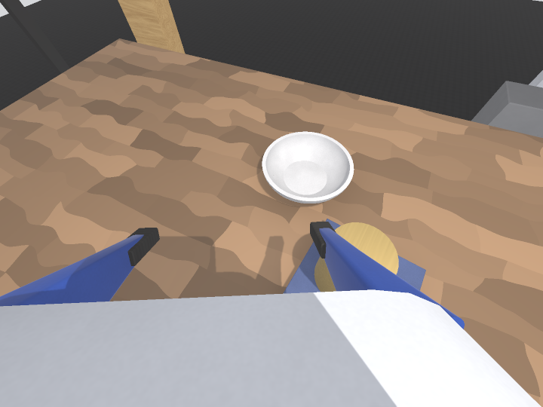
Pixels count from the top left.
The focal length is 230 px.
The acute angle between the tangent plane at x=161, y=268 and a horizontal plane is 0 deg.
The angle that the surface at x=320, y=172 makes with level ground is 1 deg.
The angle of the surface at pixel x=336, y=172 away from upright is 48 deg.
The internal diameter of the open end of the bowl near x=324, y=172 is 88 mm.
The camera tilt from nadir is 32 deg.
